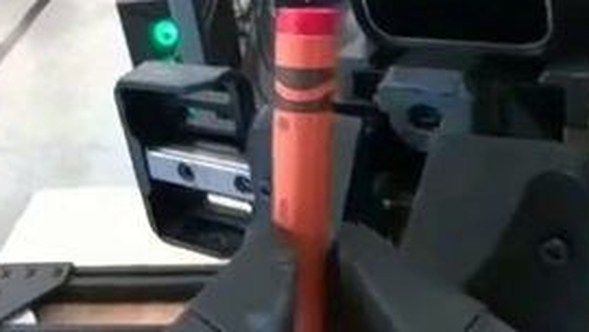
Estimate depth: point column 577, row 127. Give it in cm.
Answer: 14.4 cm.
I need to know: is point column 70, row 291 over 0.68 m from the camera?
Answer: No.
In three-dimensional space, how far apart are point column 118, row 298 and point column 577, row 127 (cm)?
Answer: 39.8 cm.
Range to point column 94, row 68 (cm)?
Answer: 265.2 cm.
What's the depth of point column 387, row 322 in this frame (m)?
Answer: 0.081 m.
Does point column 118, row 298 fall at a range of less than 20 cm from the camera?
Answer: No.
